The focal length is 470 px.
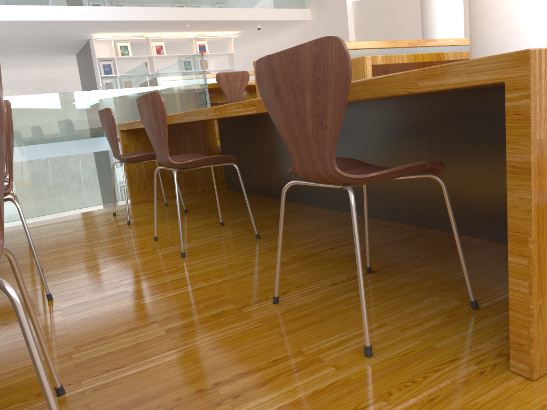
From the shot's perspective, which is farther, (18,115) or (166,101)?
(166,101)

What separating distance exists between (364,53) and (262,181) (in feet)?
3.55

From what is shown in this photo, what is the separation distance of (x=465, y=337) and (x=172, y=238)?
5.18 feet

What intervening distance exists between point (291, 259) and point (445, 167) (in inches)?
28.1

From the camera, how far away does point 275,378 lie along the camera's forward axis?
100 cm

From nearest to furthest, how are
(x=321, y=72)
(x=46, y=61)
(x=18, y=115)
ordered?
(x=321, y=72) → (x=18, y=115) → (x=46, y=61)

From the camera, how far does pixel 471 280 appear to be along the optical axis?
141 cm

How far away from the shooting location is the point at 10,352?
4.17ft

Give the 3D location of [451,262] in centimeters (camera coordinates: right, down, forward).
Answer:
(59, 19, 158)

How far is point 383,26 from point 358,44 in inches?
219

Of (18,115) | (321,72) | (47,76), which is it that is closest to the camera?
(321,72)

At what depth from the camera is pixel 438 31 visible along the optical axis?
4945mm

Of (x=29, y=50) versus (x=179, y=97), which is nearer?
(x=179, y=97)

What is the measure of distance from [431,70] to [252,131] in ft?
7.67

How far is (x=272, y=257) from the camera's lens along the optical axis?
73.4 inches

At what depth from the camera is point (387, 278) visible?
1498 millimetres

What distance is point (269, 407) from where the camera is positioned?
905 millimetres

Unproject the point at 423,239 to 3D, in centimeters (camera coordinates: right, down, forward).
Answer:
(59, 14, 187)

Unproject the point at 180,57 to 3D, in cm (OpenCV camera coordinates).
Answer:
(-189, -300, 967)

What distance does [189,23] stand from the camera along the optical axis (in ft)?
28.1

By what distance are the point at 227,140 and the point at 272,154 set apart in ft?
2.24

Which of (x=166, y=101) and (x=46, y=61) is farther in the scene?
(x=46, y=61)

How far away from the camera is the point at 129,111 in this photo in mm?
3569
